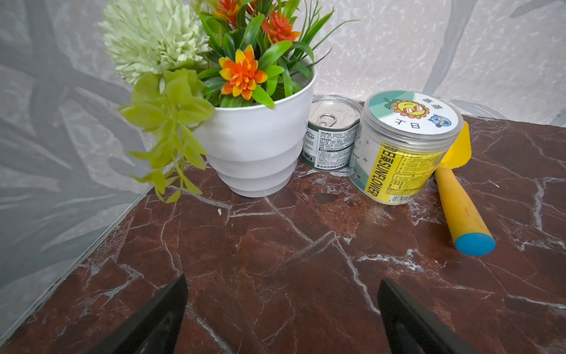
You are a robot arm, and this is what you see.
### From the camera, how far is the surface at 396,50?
345 mm

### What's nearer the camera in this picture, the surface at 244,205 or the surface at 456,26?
the surface at 244,205

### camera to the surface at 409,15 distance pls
312 mm

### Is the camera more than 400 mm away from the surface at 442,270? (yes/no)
no

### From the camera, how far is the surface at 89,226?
247 mm

